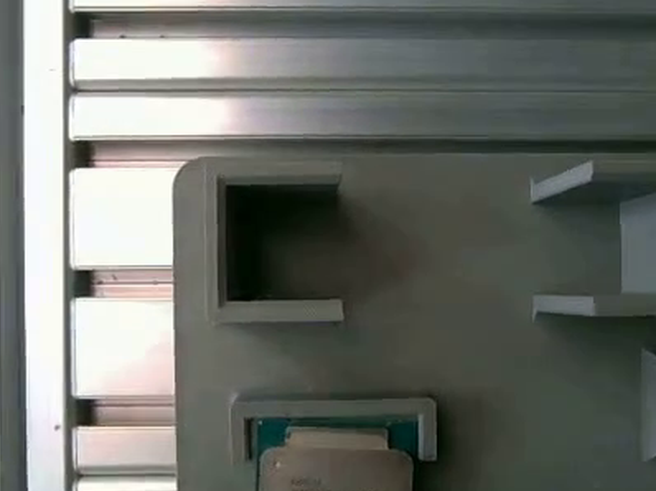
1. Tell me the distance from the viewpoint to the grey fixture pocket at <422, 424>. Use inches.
~7.2 inches
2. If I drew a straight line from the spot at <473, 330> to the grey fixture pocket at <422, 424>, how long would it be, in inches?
~1.3 inches
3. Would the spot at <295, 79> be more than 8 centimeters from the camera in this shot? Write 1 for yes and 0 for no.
1
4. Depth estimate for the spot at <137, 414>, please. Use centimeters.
~19.9 centimeters
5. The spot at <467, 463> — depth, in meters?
~0.196 meters
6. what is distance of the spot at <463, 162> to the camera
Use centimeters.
~20.2 centimeters
